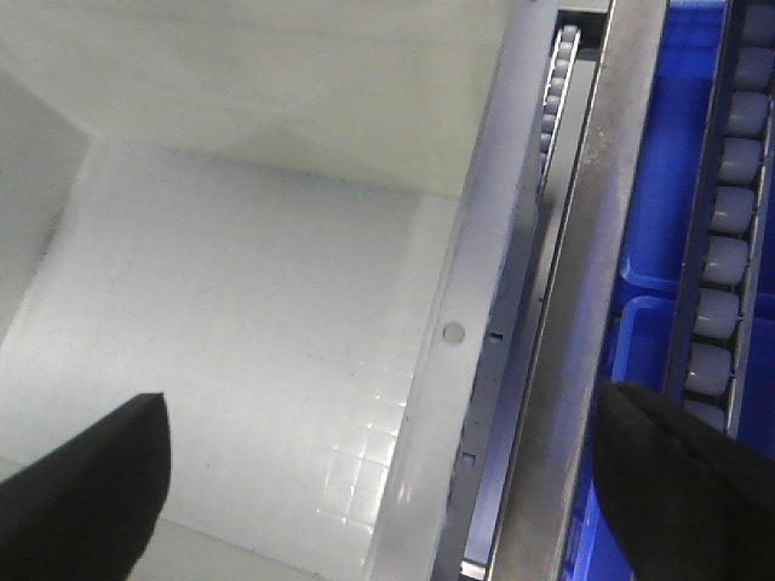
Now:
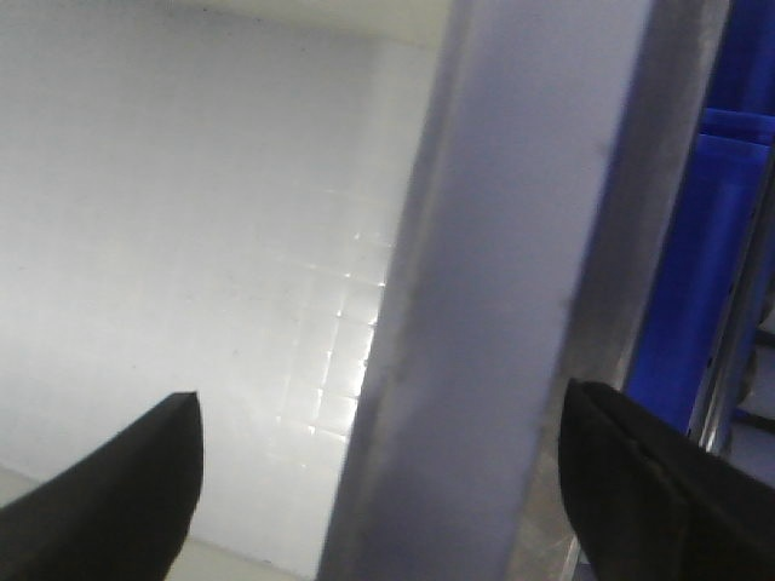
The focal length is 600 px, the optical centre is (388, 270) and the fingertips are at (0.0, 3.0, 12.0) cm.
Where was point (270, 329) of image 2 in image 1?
[333, 381]
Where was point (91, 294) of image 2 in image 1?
[201, 358]
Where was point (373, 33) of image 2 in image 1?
[416, 189]
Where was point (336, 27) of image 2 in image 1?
[392, 185]
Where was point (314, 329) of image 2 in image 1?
[366, 380]
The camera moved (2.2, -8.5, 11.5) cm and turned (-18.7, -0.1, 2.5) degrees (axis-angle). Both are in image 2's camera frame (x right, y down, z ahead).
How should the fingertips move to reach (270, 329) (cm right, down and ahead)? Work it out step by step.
Match in image 1: (333, 381)
Lens distortion: small
Without the rotation = (333, 381) rotated by (18.7, 0.1, -2.5) degrees = (335, 186)
Disparity in y = 186 - 329 = -143 px
Pixels from centre = 186 - 270 = -84 px
Depth = (focal length * move down - pixels from centre * move ahead) / disparity = (600 * (-8.5) - (-84) * 11.5) / (-143) = (-5100 - (-966)) / (-143) = -4134 / (-143) = 28.9 cm
Right of the camera = (x - centre x) * depth / focal length = (270 - 388) * 28.9 / 600 = -5.7 cm
Down from the camera = (y - centre y) * depth / focal length = (329 - 270) * 28.9 / 600 = 2.8 cm
Offset = (right, down, depth) - fingertips = (-5.7, 2.8, 28.9) - (0.0, 3.0, 12.0) = (-5.7, -0.2, 16.9) cm
Between the fingers? no
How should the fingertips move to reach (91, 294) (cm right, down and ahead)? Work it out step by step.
Match in image 1: (201, 358)
Lens distortion: small
Without the rotation = (201, 358) rotated by (18.7, 0.1, -2.5) degrees = (201, 169)
Disparity in y = 169 - 294 = -125 px
Pixels from centre = 169 - 270 = -101 px
Depth = (focal length * move down - pixels from centre * move ahead) / disparity = (600 * (-8.5) - (-101) * 11.5) / (-125) = (-5100 - (-1161.5)) / (-125) = -3938.5 / (-125) = 31.5 cm
Right of the camera = (x - centre x) * depth / focal length = (91 - 388) * 31.5 / 600 = -15.6 cm
Down from the camera = (y - centre y) * depth / focal length = (294 - 270) * 31.5 / 600 = 1.3 cm
Offset = (right, down, depth) - fingertips = (-15.6, 1.3, 31.5) - (0.0, 3.0, 12.0) = (-15.6, -1.7, 19.5) cm
Between the fingers? no
